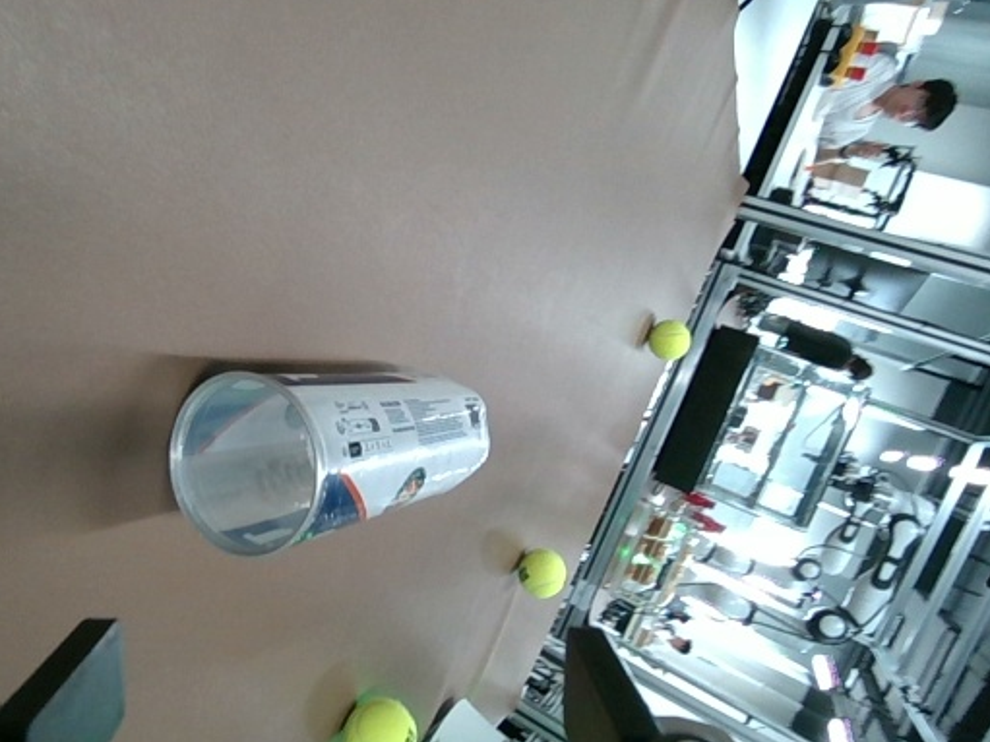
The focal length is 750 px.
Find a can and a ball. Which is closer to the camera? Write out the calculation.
Can: at (336, 471), depth ≈ 32.0 cm
Ball: at (378, 733), depth ≈ 65.0 cm
Comparison: 32.0 < 65.0
Answer: can
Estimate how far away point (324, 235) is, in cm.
36.1
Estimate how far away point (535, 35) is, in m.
0.470
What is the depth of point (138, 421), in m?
0.300
